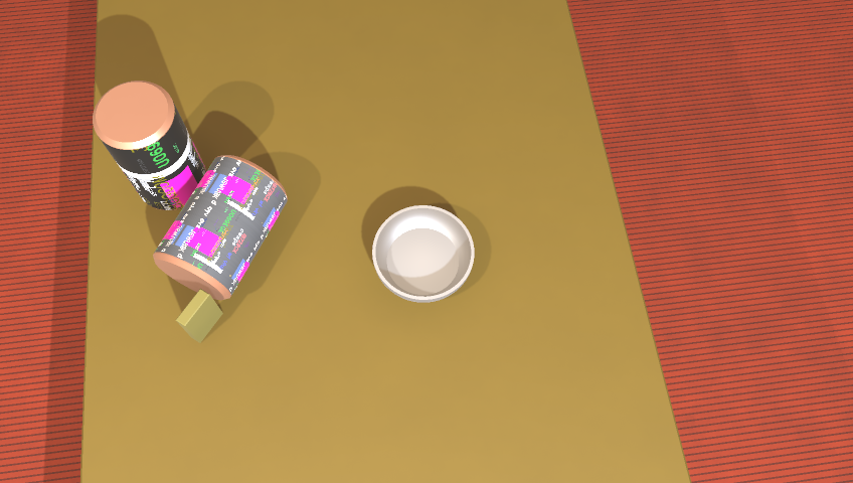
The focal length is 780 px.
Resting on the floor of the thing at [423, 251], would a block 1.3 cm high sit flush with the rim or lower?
yep

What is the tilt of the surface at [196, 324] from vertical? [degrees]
0°

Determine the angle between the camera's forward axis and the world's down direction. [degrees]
23°

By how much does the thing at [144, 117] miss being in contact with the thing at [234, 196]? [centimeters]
1.3 cm

